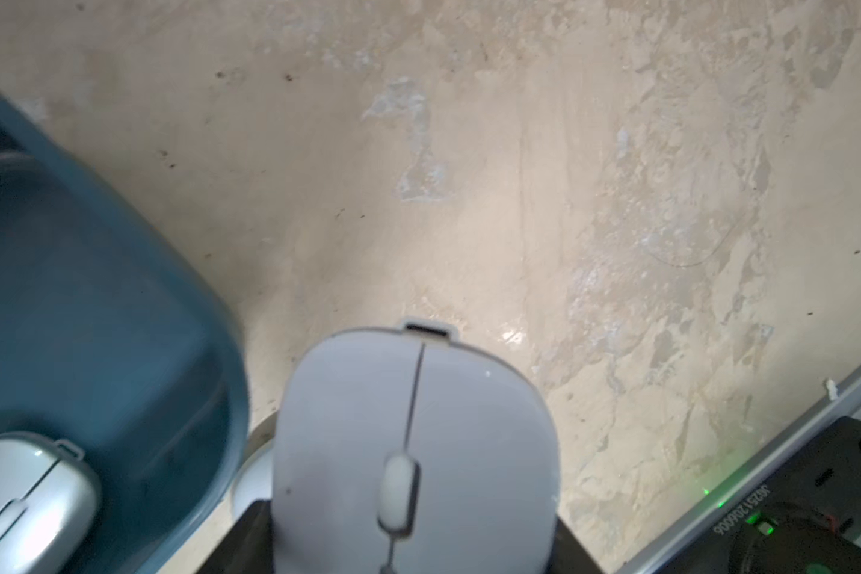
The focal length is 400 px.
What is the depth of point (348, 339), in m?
0.082
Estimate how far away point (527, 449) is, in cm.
7.4
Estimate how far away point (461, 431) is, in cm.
7.4
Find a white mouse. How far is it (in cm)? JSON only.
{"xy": [417, 484], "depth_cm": 7.4}
